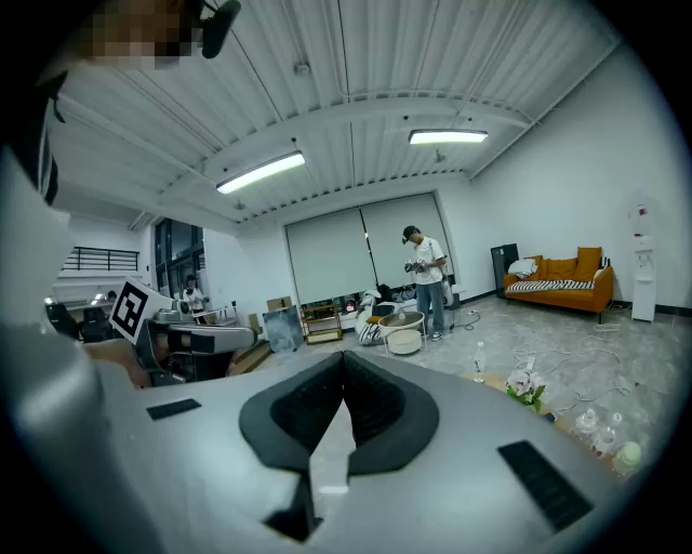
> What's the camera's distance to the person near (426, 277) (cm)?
203.0
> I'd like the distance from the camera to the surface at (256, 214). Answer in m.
3.335
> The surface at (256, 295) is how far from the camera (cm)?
343.0
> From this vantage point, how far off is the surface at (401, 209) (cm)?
339.9
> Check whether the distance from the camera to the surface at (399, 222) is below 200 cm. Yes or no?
no
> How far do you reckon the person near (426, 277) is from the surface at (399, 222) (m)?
1.811
